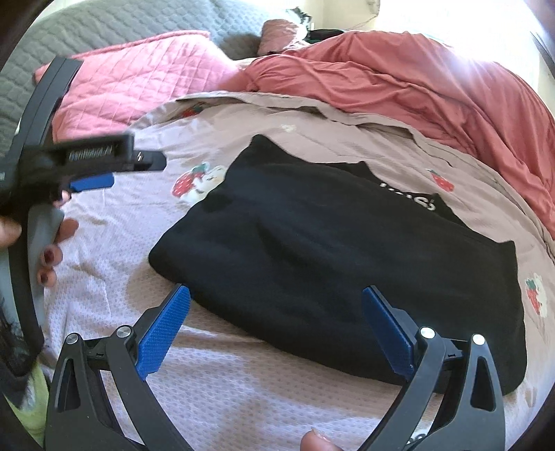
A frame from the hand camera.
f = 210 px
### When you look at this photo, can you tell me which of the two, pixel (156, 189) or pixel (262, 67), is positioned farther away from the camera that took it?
pixel (262, 67)

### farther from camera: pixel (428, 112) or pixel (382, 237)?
pixel (428, 112)

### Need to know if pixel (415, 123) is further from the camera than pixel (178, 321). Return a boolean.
True

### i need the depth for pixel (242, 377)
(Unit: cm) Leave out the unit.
11.1

